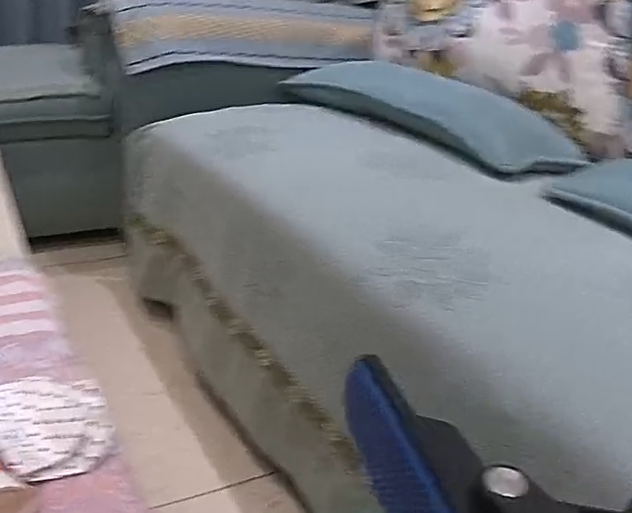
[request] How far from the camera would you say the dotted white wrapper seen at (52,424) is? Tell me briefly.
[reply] The dotted white wrapper seen at (52,424) lies at roughly 31.6 centimeters from the camera.
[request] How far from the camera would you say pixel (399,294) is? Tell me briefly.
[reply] Pixel (399,294) lies at roughly 57.8 centimeters from the camera.
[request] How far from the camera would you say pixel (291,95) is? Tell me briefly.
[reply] Pixel (291,95) lies at roughly 127.1 centimeters from the camera.
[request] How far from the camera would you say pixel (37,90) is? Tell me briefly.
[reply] Pixel (37,90) lies at roughly 119.5 centimeters from the camera.
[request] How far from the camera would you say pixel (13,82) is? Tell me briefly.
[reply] Pixel (13,82) lies at roughly 124.7 centimeters from the camera.
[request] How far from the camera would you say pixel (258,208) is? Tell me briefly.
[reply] Pixel (258,208) lies at roughly 76.4 centimeters from the camera.
